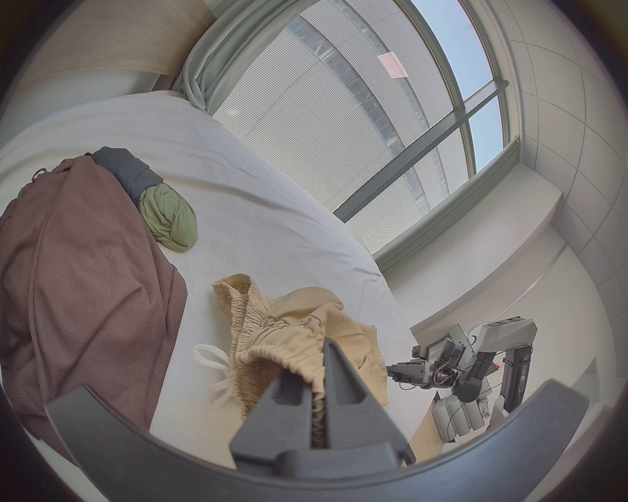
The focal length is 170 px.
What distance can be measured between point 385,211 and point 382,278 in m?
0.703

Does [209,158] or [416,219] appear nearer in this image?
[209,158]

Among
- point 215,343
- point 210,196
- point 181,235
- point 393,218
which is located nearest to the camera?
point 215,343

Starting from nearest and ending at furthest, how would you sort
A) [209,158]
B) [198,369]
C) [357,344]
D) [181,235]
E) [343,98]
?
[357,344]
[198,369]
[181,235]
[209,158]
[343,98]

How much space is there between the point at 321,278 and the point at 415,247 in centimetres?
177.8

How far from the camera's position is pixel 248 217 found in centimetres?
44.5

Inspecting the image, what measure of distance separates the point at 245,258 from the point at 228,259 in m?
0.044

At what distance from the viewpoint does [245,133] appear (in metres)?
0.945

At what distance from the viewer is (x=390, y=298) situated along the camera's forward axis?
1.109 metres

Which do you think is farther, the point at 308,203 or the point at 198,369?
the point at 308,203

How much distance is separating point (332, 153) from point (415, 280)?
1.689 meters

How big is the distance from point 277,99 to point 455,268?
91.24 inches

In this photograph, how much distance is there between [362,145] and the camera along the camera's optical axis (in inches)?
47.21

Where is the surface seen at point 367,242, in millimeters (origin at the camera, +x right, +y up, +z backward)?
(602, 98, -1862)

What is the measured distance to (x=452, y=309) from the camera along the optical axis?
167.6cm

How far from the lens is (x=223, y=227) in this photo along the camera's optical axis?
0.353 m

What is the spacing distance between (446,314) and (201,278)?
2489mm

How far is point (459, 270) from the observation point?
154.8 centimetres

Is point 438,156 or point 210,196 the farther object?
point 438,156

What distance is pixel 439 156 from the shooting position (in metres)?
1.261

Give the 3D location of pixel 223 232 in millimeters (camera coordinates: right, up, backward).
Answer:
(-197, 41, -344)

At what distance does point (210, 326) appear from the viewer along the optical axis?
0.705ft

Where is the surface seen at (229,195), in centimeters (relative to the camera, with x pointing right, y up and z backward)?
(-24.0, 15.9, -43.7)
